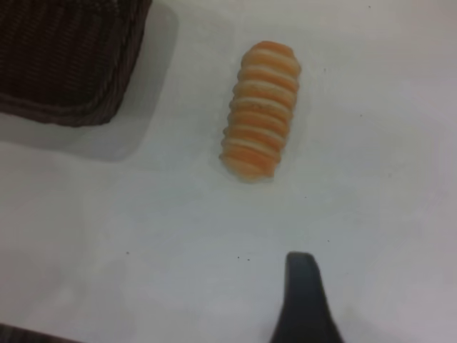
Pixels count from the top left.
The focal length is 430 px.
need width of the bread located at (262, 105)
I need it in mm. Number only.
62
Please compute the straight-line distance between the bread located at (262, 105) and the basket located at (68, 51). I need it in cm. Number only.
22.6
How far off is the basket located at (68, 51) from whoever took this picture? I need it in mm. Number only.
481
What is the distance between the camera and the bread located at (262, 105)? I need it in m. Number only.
0.420
